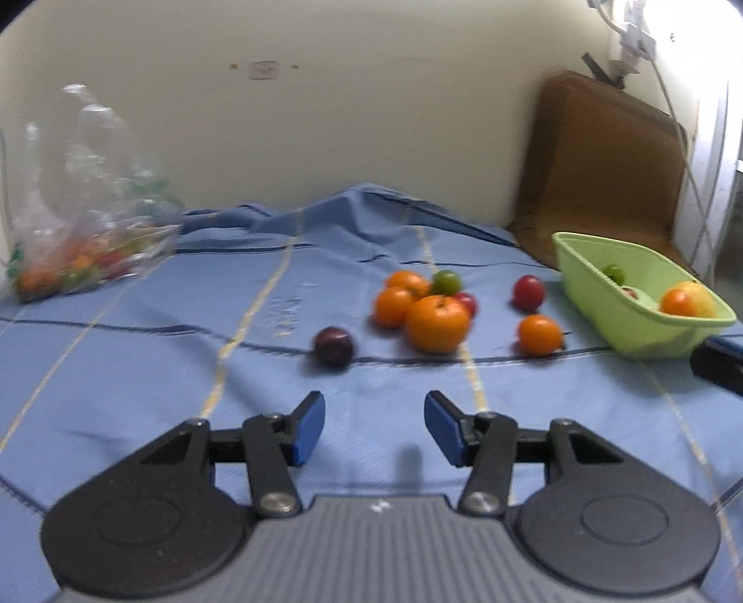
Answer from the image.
> What is the position of the dark plum expressed in the camera frame? Axes: x right, y down, z forward. Answer in m.
[-0.027, 0.017, 0.203]
